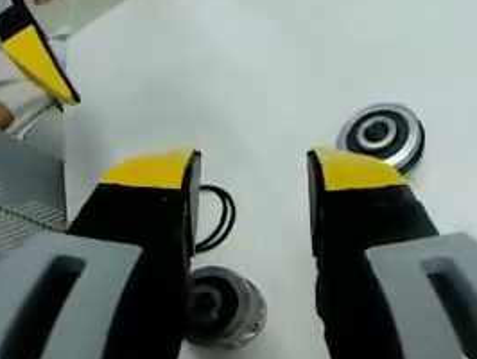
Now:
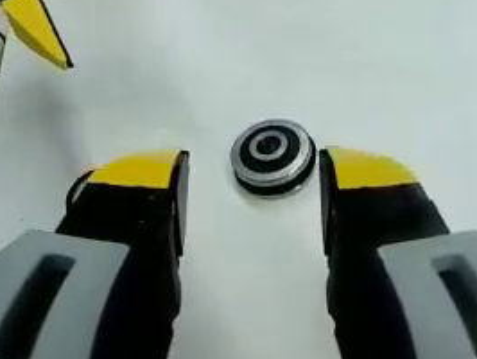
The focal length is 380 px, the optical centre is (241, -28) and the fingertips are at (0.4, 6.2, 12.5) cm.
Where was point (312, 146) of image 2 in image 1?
[421, 129]
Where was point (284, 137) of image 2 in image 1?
[391, 121]
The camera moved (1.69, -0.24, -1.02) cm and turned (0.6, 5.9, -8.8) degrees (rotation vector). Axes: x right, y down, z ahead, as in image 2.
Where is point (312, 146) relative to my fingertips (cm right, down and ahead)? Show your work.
Same point in image 1: (421, 129)
Lens distortion: too large to triangulate
Depth: about 18.0 cm
Right of the camera: about 3.7 cm
Down from the camera: about 9.0 cm
Offset = (right, down, depth) - fingertips = (3.7, 9.0, 18.0) - (0.4, 6.2, 12.5) = (3.3, 2.8, 5.5) cm
Between the fingers? no
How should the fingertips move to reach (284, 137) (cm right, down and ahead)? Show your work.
Same point in image 1: (391, 121)
Lens distortion: too large to triangulate
Depth: about 18.0 cm
Right of the camera: about 2.2 cm
Down from the camera: about 8.4 cm
Offset = (right, down, depth) - fingertips = (2.2, 8.4, 18.0) - (0.4, 6.2, 12.5) = (1.8, 2.2, 5.5) cm
Between the fingers? no
